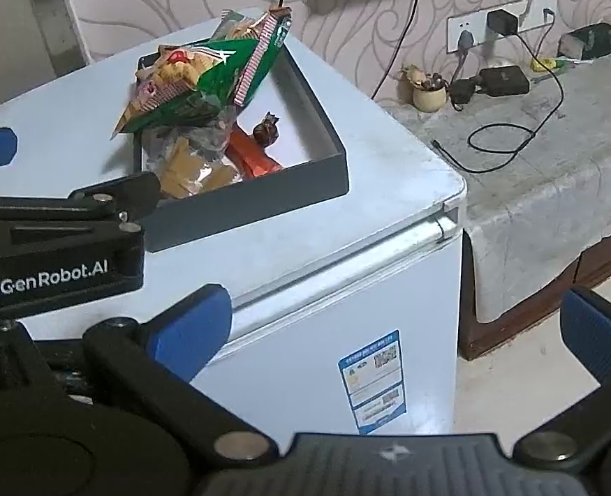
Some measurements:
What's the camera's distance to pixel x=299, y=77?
0.512 meters.
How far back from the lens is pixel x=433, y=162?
0.449 meters.
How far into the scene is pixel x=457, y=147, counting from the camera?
1.031 meters.
